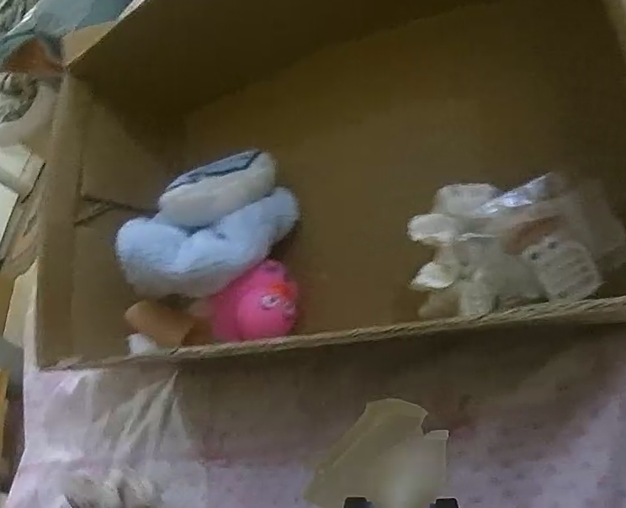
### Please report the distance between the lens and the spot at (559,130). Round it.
8 in

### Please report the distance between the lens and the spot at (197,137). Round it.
14 in

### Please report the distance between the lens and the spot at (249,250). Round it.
10 in

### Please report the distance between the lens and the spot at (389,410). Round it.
5 in

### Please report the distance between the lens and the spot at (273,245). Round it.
11 in

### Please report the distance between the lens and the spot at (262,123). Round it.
12 in

